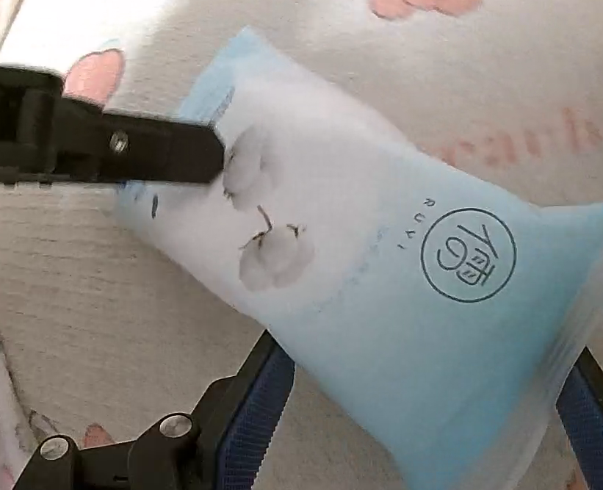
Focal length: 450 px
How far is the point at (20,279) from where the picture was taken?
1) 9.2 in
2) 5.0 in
1
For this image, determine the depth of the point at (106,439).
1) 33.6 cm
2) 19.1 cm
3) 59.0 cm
2
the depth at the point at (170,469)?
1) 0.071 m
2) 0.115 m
1
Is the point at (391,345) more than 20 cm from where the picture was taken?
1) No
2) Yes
1
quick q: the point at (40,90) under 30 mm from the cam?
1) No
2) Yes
1
